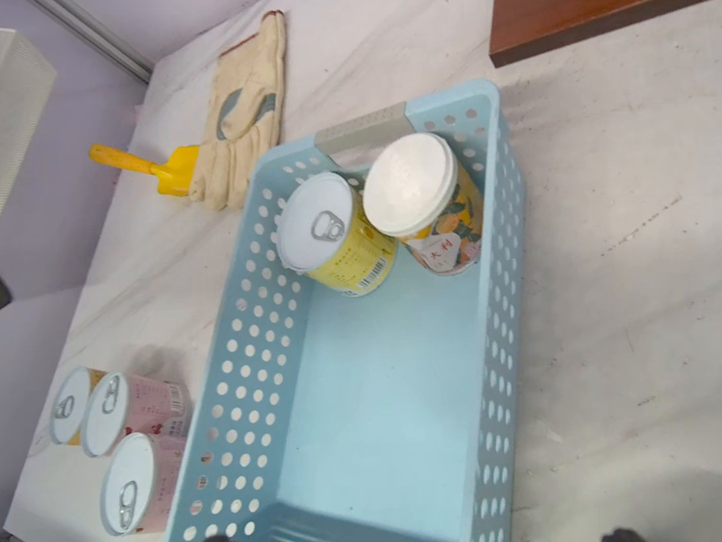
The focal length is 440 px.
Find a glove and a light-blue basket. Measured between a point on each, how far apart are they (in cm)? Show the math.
Glove: at (245, 107), depth: about 52.3 cm
Light-blue basket: at (350, 463), depth: about 32.7 cm
Offset across the image: about 36.1 cm
Depth offset = 52.3 - 32.7 = 19.6 cm
Distance = sqrt(offset across the image^2 + depth offset^2) = sqrt(36.1^2 + 19.6^2) = 41.1 cm
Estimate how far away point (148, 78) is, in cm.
79.8
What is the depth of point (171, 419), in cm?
42.9
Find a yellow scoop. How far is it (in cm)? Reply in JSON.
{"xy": [175, 173], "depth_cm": 58.5}
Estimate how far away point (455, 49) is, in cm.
39.8
